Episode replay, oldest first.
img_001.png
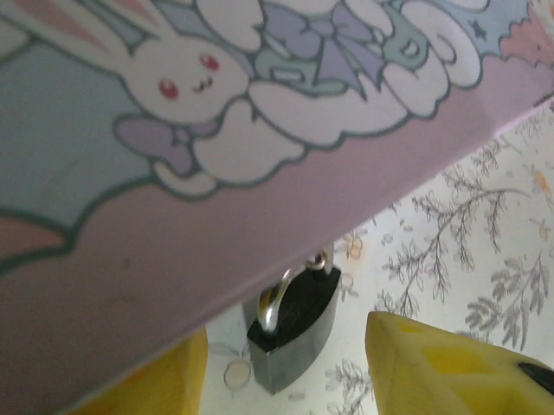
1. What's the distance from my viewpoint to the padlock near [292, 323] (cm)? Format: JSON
{"answer_cm": 9.3}
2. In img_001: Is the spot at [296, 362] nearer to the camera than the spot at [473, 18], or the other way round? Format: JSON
{"answer": "spot at [473, 18]"}
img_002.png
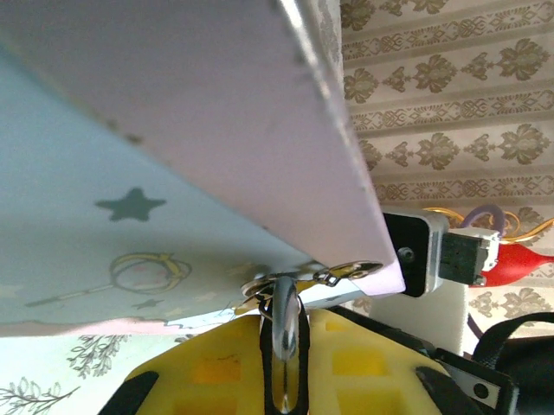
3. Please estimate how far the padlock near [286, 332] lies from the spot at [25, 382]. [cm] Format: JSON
{"answer_cm": 9.9}
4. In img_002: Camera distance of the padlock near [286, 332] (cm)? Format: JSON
{"answer_cm": 7.1}
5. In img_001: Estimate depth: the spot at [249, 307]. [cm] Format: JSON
{"answer_cm": 10.8}
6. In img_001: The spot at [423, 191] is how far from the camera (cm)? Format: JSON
{"answer_cm": 16.6}
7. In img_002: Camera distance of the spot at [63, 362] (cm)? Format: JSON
{"answer_cm": 12.2}
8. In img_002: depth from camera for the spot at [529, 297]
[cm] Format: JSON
{"answer_cm": 57.9}
